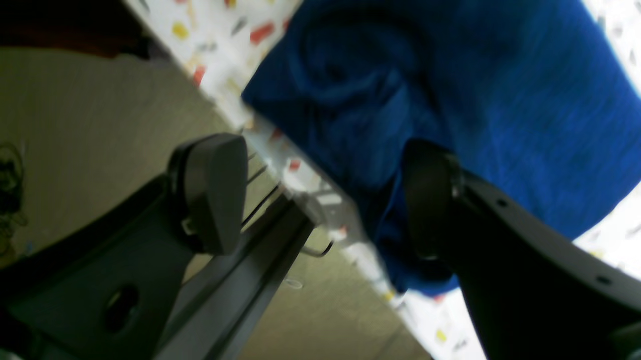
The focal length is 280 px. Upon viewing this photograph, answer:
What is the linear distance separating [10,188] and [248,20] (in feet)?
6.492

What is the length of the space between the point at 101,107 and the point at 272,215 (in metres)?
1.220

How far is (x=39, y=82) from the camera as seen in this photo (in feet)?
3.780

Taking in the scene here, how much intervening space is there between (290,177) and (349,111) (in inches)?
2.63

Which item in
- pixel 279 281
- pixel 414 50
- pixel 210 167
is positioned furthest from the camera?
pixel 279 281

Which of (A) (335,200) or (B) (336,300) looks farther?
(B) (336,300)

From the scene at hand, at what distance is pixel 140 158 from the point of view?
45.83 inches

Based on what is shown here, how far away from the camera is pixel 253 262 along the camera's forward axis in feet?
0.806

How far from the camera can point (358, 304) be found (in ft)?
3.852

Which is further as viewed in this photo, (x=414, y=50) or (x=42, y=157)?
(x=42, y=157)

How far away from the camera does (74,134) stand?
3.931 feet

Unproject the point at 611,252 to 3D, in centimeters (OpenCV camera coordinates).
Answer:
(20.0, 5.0, 18.6)

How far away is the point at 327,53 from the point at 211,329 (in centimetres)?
20.1

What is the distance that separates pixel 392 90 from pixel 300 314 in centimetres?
128.2

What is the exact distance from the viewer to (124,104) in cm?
109.7

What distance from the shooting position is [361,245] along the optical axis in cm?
21.5

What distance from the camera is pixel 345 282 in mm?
1154

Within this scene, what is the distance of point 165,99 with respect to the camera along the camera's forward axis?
105.4 centimetres

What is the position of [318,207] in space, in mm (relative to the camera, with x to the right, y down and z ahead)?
(-2, 21, 210)

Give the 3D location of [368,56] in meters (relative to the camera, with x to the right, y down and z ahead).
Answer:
(0.029, -0.077, 0.169)

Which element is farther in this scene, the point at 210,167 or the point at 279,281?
the point at 279,281

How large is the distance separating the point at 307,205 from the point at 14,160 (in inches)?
74.00

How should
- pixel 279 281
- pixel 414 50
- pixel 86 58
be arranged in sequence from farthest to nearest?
pixel 86 58
pixel 279 281
pixel 414 50
